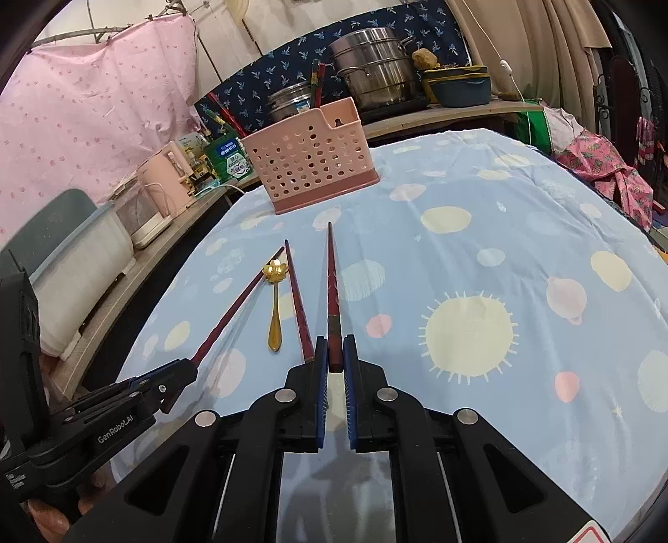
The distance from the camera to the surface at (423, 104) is seven hundred twenty-four millimetres.
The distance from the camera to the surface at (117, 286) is four hundred thirty-eight millimetres.
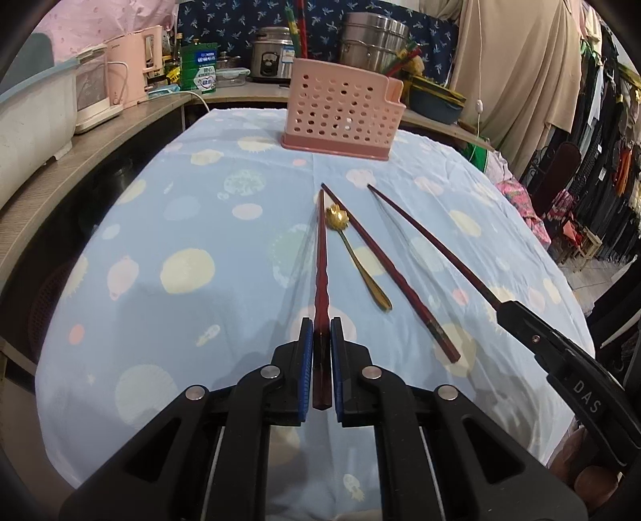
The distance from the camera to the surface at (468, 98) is nine hundred ten millimetres.
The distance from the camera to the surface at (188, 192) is two hundred forty-three millimetres.
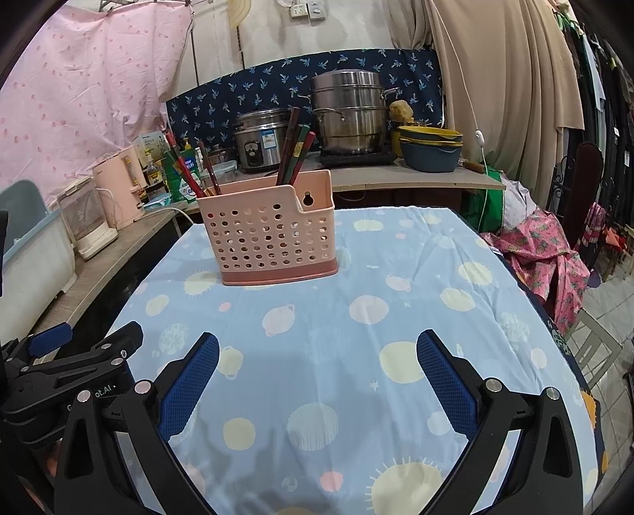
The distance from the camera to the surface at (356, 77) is six hundred thirty-five millimetres.
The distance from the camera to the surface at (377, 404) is one hundred ninety-eight millimetres.
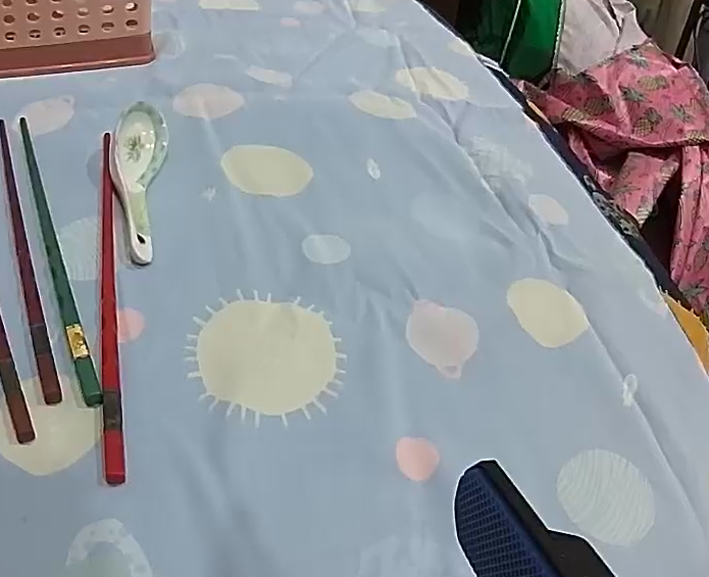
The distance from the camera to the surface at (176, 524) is two hundred one millimetres.
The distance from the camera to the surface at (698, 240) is eight hundred fifty-nine millimetres.
